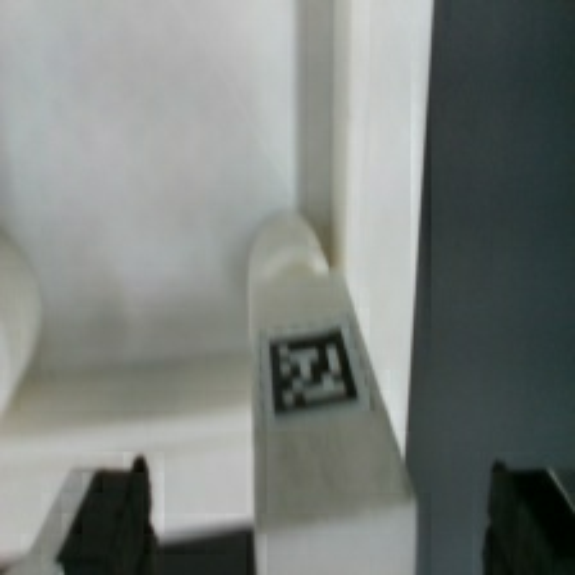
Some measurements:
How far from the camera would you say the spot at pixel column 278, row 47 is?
15 centimeters
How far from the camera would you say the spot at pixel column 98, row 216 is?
16 centimeters
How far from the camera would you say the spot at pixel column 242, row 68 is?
15 centimeters
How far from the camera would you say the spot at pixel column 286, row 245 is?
15 centimeters
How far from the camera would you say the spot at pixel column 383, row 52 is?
13 centimeters
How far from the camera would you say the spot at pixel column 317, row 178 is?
17 centimeters
